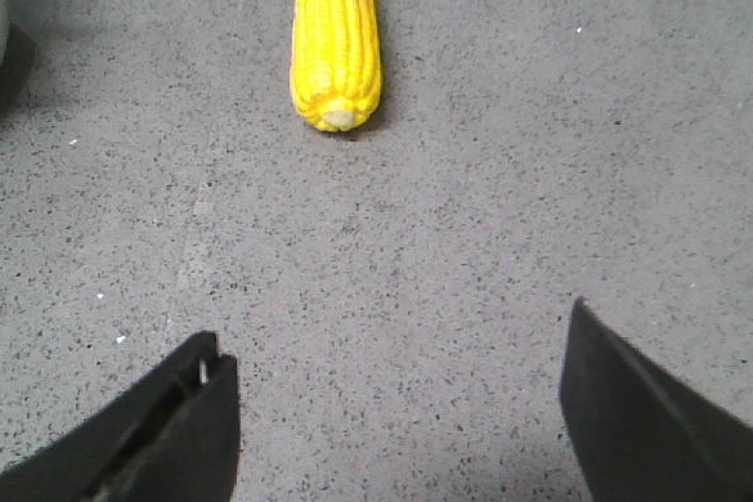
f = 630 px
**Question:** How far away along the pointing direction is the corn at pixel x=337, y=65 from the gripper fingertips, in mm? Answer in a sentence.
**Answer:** Along where the gripper points, the separation between its tips and the corn at pixel x=337, y=65 is 250 mm.

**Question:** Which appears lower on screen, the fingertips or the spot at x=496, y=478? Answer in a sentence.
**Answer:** The spot at x=496, y=478 is lower in the camera image.

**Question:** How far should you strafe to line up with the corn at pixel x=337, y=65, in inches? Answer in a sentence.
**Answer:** The off-center distance of the corn at pixel x=337, y=65 from the gripper centerline is 1.2 in left.

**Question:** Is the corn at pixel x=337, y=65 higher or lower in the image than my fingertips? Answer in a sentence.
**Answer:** The corn at pixel x=337, y=65 is higher in the image.

